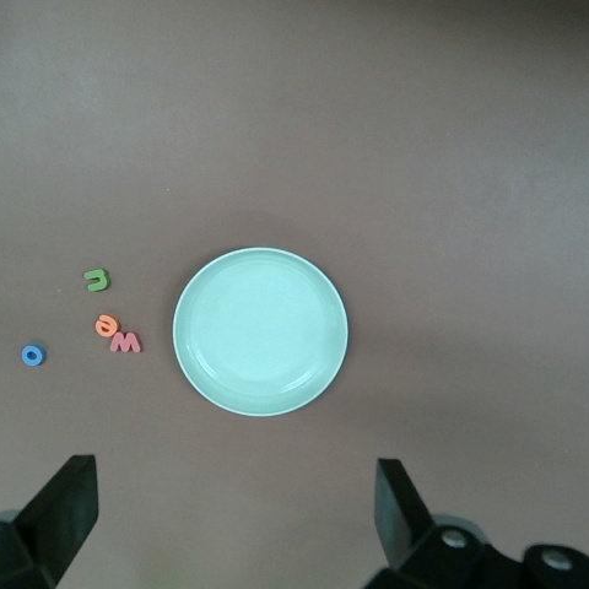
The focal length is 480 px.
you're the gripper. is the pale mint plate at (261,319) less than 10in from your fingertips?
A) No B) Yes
A

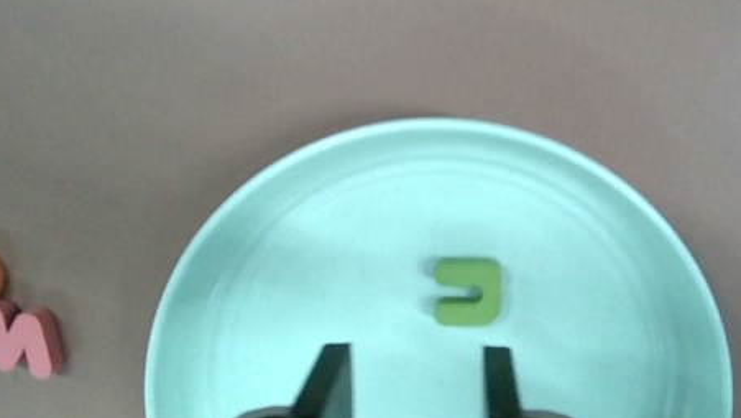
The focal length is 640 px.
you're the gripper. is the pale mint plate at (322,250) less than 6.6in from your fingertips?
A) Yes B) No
A

